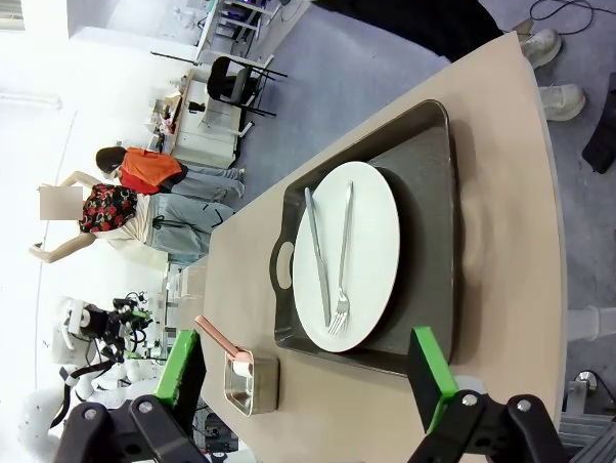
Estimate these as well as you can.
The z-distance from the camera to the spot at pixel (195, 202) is 197.2 centimeters.
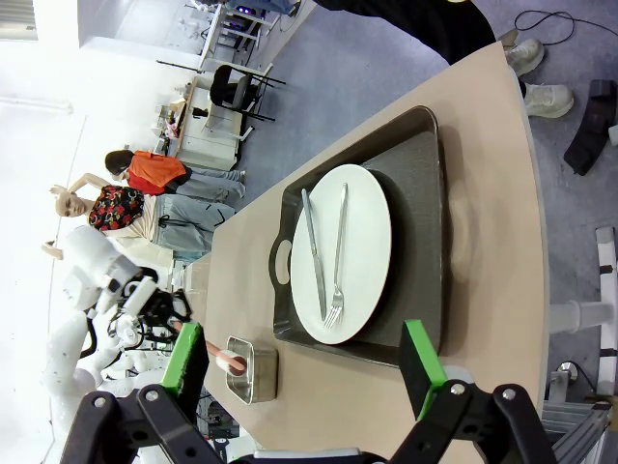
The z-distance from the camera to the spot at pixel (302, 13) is 334.3 centimeters.
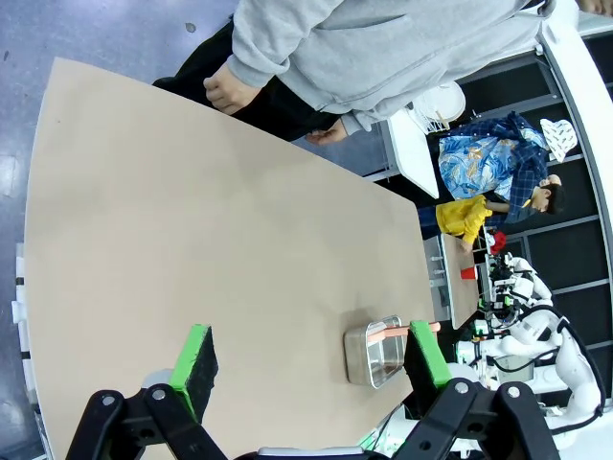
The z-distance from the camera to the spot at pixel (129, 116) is 36.2 centimeters.
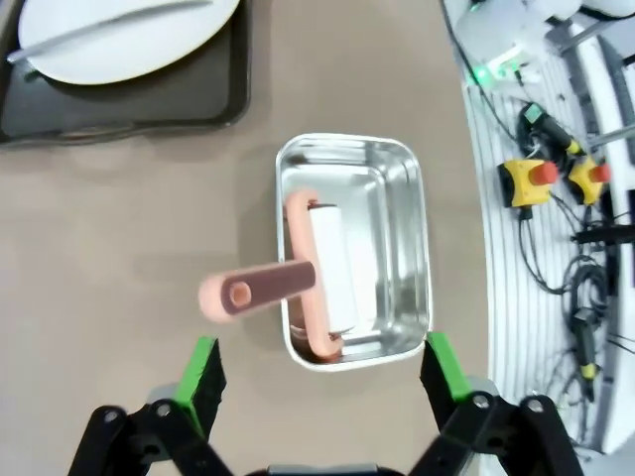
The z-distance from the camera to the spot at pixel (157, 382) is 28.1 centimeters.
